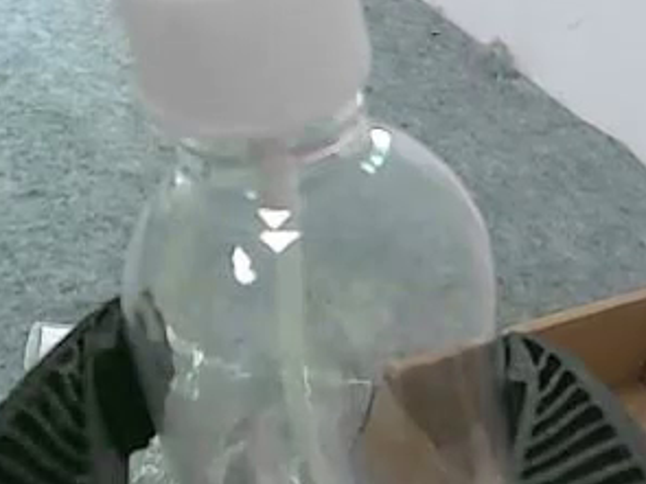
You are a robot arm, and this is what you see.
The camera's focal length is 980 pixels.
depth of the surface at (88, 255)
Roughly 16.4 in from the viewpoint.
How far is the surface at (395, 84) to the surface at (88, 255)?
Close to 9.7 in.
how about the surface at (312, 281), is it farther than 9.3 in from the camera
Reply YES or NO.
NO.
